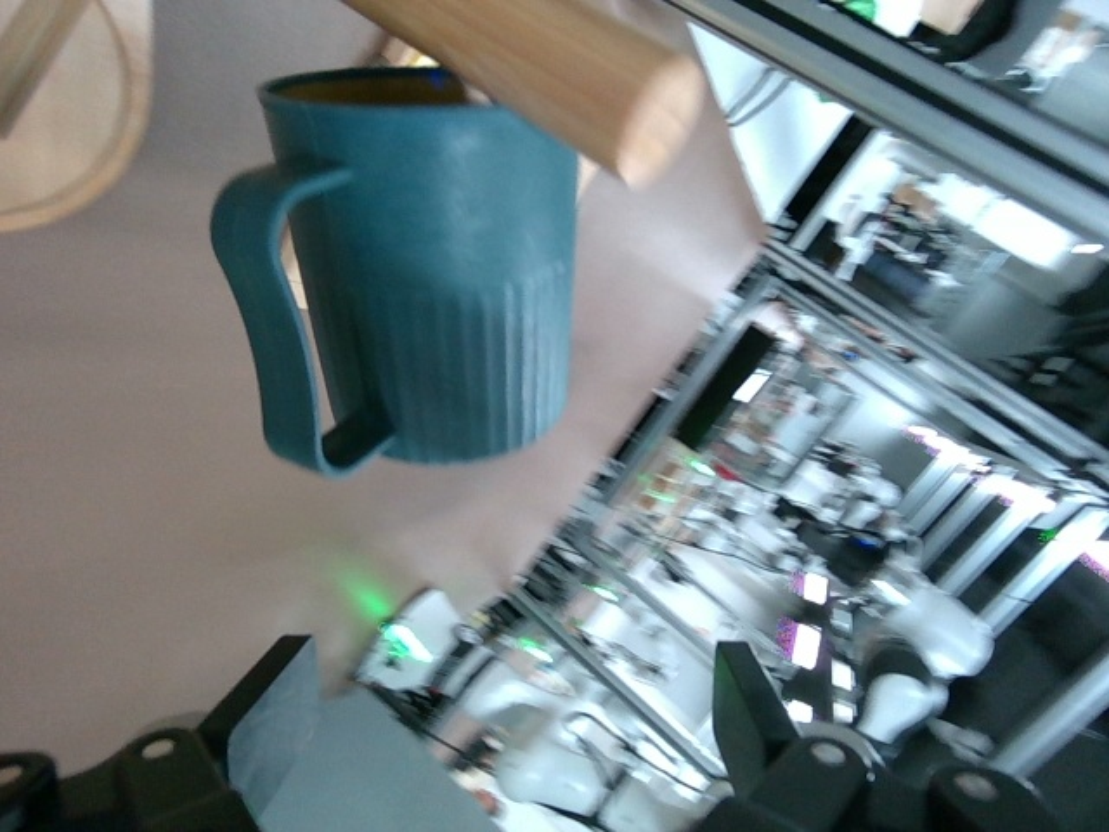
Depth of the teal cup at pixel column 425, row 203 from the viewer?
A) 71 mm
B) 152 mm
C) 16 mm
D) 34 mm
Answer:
B
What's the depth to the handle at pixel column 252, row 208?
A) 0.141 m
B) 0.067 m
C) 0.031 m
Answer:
A
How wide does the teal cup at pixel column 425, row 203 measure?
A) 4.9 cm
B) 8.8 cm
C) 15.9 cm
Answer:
B
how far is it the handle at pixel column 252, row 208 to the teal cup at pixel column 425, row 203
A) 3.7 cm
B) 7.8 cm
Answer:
A
